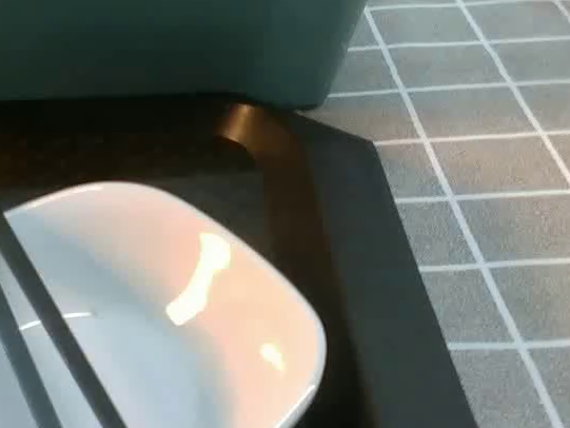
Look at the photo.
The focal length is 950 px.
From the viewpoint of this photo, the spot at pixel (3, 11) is 0.35 m away.
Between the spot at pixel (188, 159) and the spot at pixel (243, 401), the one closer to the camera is the spot at pixel (243, 401).
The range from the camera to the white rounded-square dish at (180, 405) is 0.27 m.
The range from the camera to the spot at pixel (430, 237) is 0.35 m.
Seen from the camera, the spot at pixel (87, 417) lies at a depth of 0.26 m.
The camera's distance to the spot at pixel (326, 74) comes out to 0.41 m.
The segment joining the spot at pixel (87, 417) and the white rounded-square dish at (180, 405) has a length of 0.03 m.
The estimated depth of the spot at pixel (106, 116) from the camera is 0.39 m.
